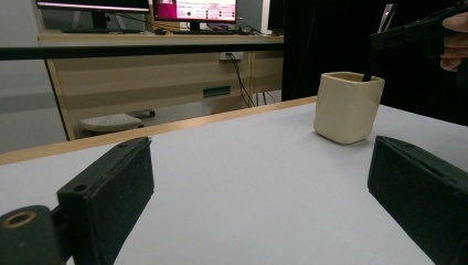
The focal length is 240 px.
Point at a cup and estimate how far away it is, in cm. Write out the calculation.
Position in the image: (348, 96)
Edges: (317, 102), (375, 113)
Size in the image = √((375 − 317)² + (113 − 102)²) = 59 px
Physical size ≈ 9.5 cm
Distance = focal length × physical size ÷ size in the image = 240 × 9.5 ÷ 59 = 38.6 cm
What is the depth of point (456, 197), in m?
0.06
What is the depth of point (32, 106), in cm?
112.3
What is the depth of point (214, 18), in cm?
174.5
